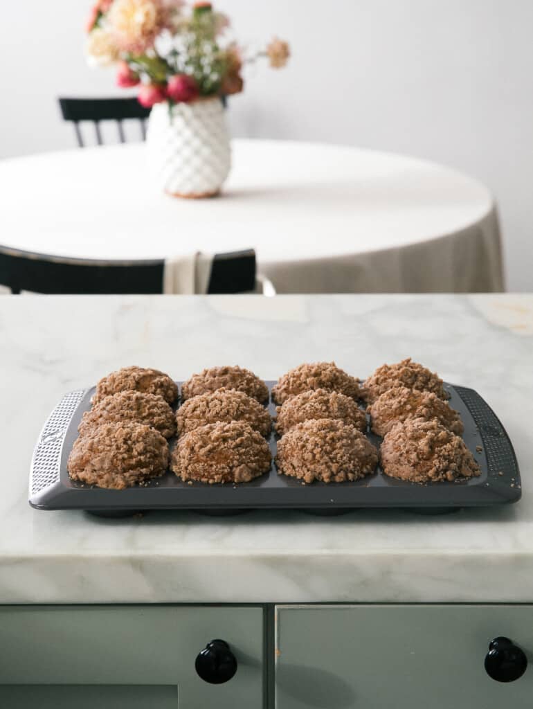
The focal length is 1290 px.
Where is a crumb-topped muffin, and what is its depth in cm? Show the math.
Pixel: (426, 453)
Endpoints: (381, 444), (478, 466)
Apparent size = √((478 - 381)² + (466 - 444)²) = 99 px
Real size ≈ 7.9 cm
Depth = focal length · real size / apparent size = 1290 · 7.9 / 99 = 102.9 cm
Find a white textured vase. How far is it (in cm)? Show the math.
Pixel: (189, 147)
Endpoints: (186, 104), (193, 198)
Apparent size = √((193 - 186)² + (198 - 104)²) = 94 px
Real size ≈ 18.2 cm
Depth = focal length · real size / apparent size = 1290 · 18.2 / 94 = 249.8 cm
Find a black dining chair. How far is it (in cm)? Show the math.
Pixel: (104, 114)
Endpoints: (61, 113), (148, 115)
Apparent size = √((148 - 61)² + (115 - 113)²) = 87 px
Real size ≈ 23.3 cm
Depth = focal length · real size / apparent size = 1290 · 23.3 / 87 = 345.5 cm
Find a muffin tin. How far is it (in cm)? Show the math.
Pixel: (280, 485)
Endpoints: (32, 478), (518, 471)
Apparent size = √((518 - 32)² + (478 - 471)²) = 486 px
Real size ≈ 38.0 cm
Depth = focal length · real size / apparent size = 1290 · 38.0 / 486 = 100.9 cm
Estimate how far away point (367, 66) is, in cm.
415.5
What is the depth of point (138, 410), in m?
1.10
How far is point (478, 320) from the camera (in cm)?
144.6
